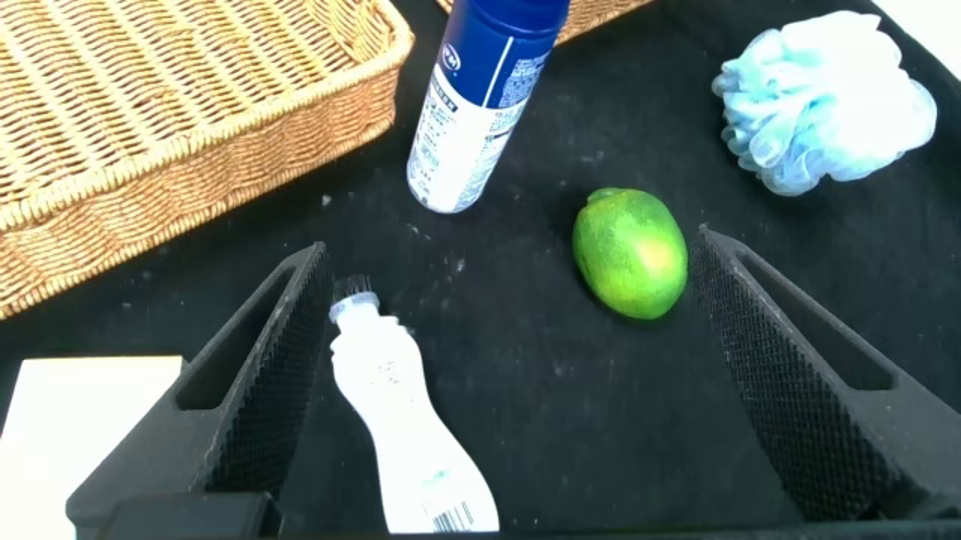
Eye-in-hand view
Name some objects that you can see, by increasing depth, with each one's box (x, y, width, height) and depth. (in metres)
- blue and white can: [407, 0, 162, 213]; 0.203 m
- white bottle: [330, 276, 169, 258]; 0.214 m
- wicker basket: [0, 0, 413, 318]; 0.270 m
- green lime: [572, 188, 116, 132]; 0.273 m

